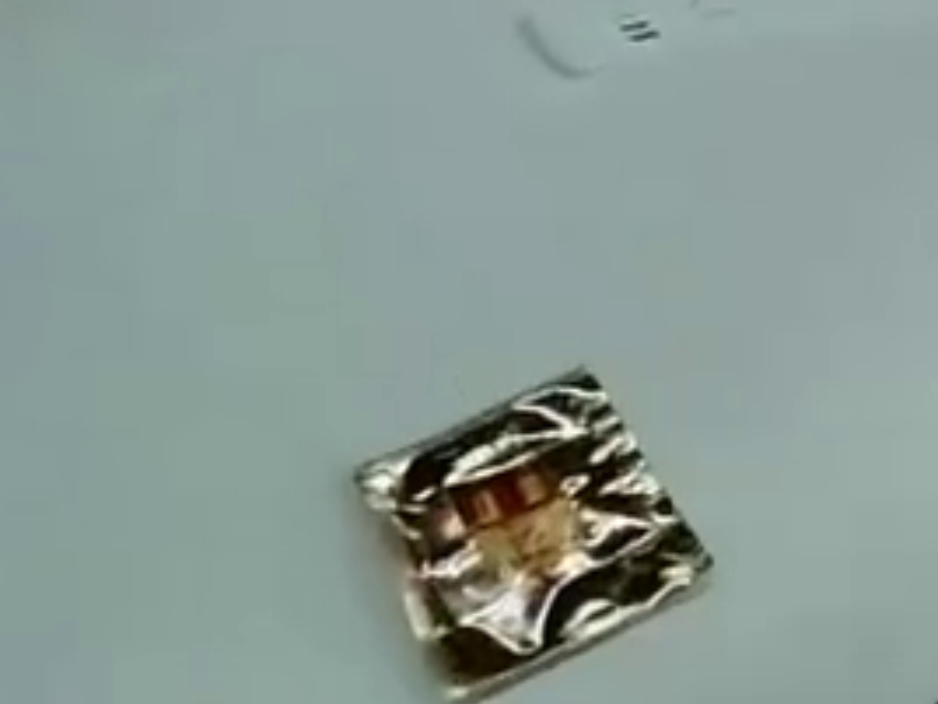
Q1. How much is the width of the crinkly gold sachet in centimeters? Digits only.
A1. 6.1

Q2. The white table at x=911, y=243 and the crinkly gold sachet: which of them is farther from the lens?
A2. white table

